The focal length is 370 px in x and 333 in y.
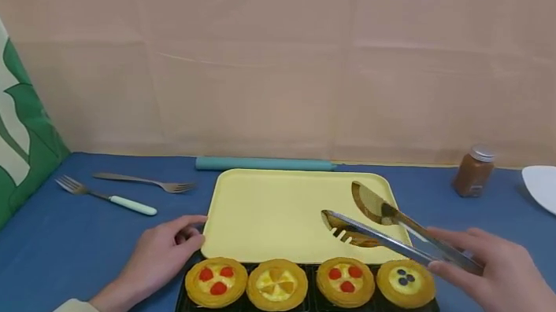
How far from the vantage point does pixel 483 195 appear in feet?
2.234

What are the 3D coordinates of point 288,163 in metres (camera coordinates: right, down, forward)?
(0.020, 0.015, 0.729)

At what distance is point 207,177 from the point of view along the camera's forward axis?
69.7 cm

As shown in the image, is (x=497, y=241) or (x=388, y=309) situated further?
(x=388, y=309)

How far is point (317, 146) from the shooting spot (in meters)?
0.748

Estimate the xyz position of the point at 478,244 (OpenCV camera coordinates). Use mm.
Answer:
(206, 102, 378)

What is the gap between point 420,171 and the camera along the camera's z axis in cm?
75.9

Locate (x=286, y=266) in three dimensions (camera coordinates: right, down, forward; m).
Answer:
(0.012, 0.156, 0.491)

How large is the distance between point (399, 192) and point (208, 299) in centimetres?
42.7

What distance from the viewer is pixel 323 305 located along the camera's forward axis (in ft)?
1.560

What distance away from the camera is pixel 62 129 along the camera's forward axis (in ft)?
2.298

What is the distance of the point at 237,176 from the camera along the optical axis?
684 millimetres

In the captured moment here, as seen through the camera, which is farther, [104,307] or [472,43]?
[472,43]

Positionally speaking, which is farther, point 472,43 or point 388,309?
point 472,43

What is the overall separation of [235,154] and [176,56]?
253mm

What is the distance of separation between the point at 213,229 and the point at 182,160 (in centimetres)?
22.7

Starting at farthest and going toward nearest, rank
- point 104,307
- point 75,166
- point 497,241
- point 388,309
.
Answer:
point 75,166
point 388,309
point 104,307
point 497,241

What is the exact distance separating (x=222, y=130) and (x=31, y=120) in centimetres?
30.5

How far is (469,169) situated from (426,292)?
0.940 ft

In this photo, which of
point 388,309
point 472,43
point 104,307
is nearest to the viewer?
point 104,307

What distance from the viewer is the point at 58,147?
70.6cm

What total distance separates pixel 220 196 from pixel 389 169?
35.1 cm

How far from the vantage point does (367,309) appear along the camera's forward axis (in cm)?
47.4
